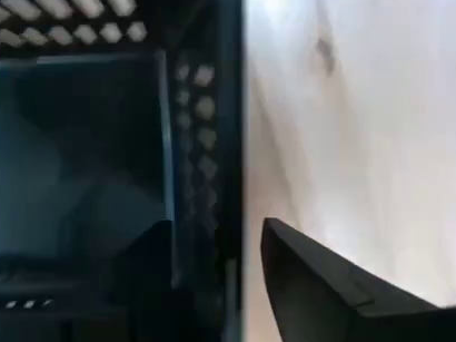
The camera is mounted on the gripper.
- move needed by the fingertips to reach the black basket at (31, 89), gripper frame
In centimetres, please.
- Left 6.1 cm, up 4.0 cm, forward 2.8 cm.
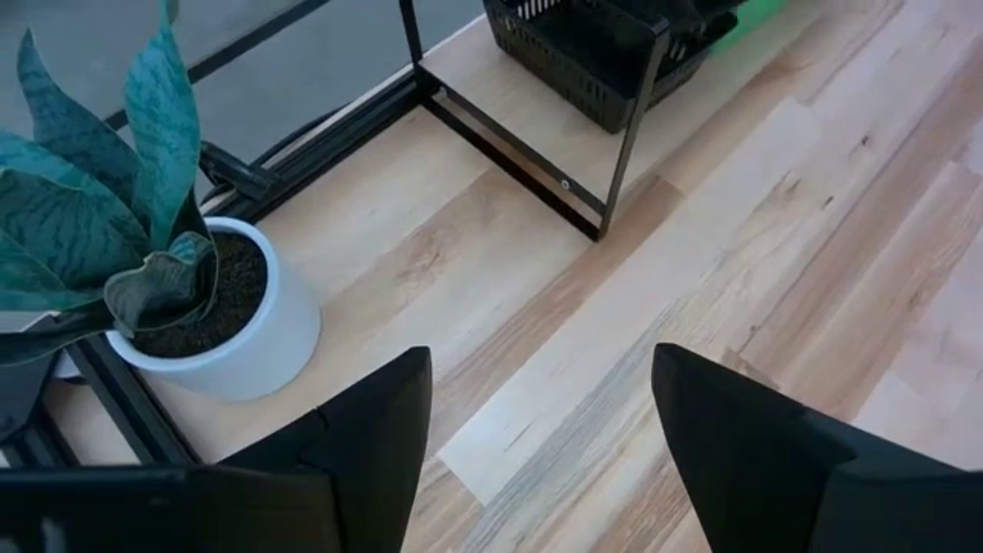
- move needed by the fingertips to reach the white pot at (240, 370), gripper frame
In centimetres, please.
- Left 15.8 cm, down 9.0 cm, forward 15.4 cm.
